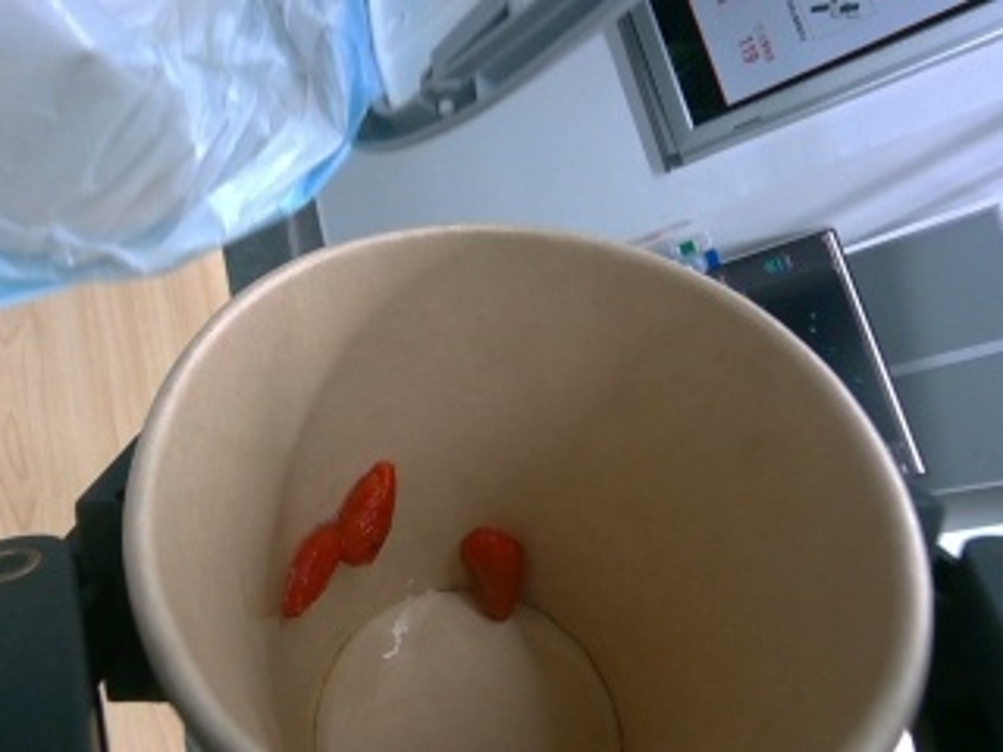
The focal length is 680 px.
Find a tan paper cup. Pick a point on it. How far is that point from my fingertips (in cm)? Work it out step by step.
Where the fingertips would meet: pixel (469, 415), depth ≈ 11.2 cm
Tan paper cup: pixel (537, 502), depth ≈ 12.5 cm
Ahead = object depth − fingertip depth = 12.5 − 11.2 = 1.3 cm
Right of the fingertips ≈ 1.4 cm
Down from the fingertips ≈ 1.7 cm
Distance = √(ahead² + right² + down²) = √(1.3² + 1.4² + 1.7²) = 2.6 cm
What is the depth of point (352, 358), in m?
0.10
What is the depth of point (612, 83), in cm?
141.9
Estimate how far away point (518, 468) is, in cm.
12.2
